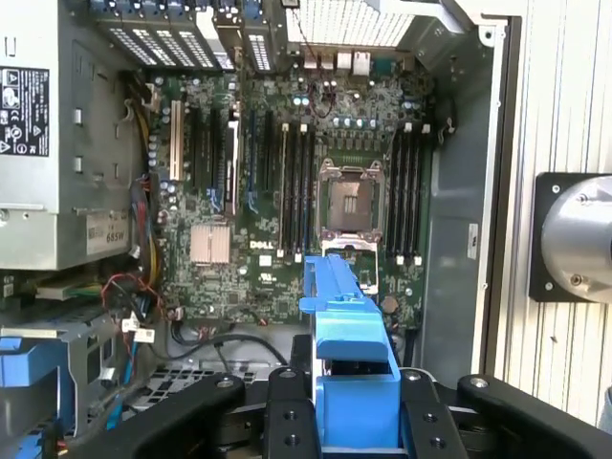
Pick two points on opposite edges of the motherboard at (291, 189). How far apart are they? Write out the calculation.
Physical size ≈ 30.9 cm
Opposite edges: (158, 184), (428, 196)
Size in pixels = sqrt((428 - 158)^2 + (196 - 184)^2) = 270 px
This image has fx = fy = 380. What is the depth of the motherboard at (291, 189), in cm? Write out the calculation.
Depth = focal length * physical size / size in pixels = 380 * 30.9 / 270 = 43.5 cm
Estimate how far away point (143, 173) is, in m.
0.420
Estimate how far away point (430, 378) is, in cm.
11.0
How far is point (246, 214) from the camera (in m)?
0.439
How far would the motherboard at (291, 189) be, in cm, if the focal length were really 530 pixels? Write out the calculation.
Depth = focal length * physical size / size in pixels = 530 * 30.9 / 270 = 60.7 cm
